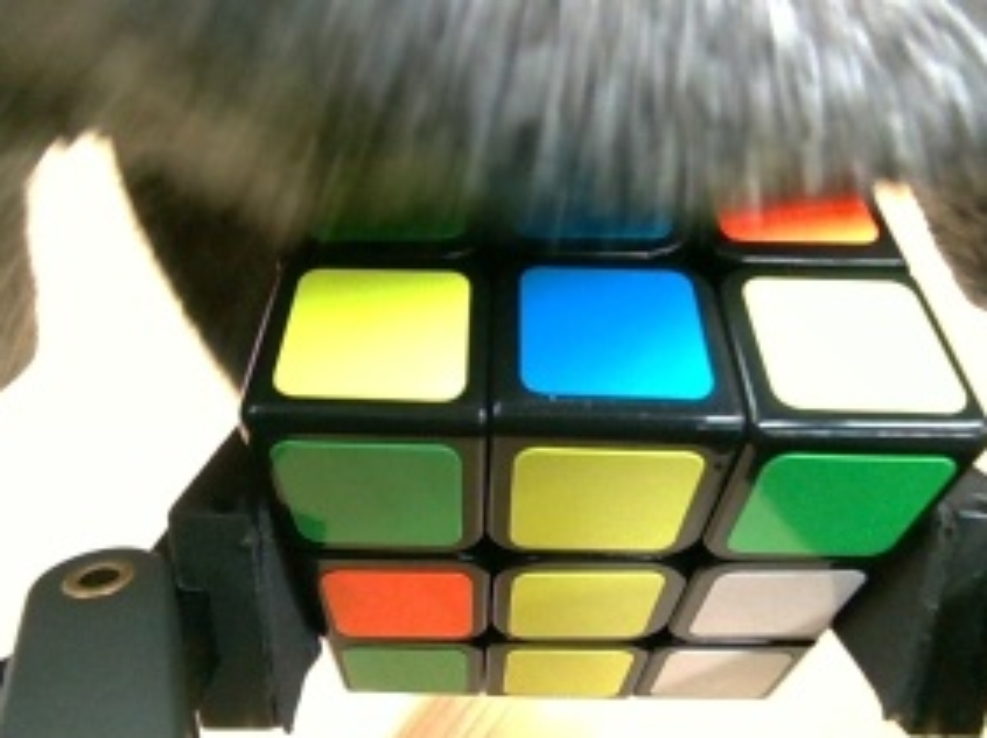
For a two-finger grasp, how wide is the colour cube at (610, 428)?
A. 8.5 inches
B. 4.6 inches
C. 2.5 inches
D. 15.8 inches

C. 2.5 inches

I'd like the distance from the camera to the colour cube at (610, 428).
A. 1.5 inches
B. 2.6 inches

B. 2.6 inches

